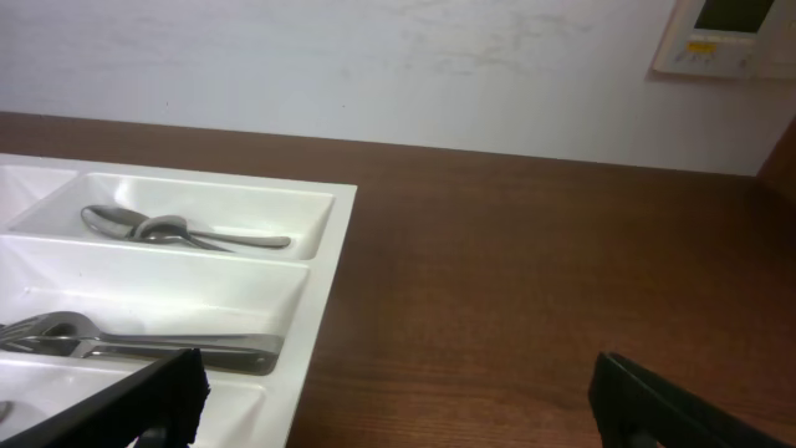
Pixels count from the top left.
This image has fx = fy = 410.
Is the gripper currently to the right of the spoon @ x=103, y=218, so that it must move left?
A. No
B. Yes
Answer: B
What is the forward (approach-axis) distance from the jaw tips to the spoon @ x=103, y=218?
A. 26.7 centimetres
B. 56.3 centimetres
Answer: A
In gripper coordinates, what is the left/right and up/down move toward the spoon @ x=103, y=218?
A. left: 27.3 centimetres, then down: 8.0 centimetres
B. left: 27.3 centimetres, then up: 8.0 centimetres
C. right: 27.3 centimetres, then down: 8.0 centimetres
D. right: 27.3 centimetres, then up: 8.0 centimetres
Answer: A
